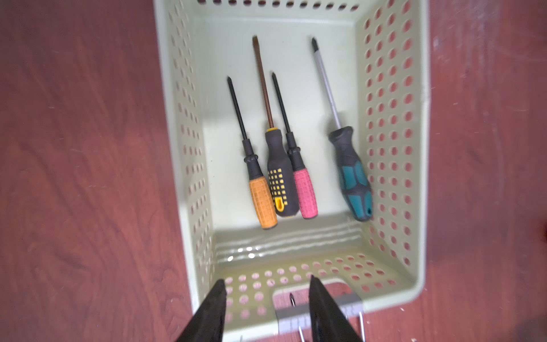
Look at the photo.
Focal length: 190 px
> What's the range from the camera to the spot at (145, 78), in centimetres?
20.7 cm
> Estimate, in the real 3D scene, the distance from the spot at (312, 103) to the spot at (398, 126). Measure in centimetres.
9.6 cm
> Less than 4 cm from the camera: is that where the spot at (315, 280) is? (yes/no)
no
